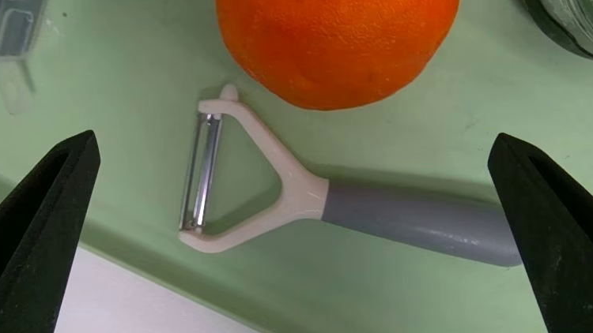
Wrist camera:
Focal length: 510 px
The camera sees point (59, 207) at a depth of 92 mm.
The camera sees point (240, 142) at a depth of 215 mm.
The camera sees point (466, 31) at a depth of 205 mm.
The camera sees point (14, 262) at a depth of 76 mm.
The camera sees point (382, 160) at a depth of 217 mm.
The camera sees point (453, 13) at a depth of 149 mm.
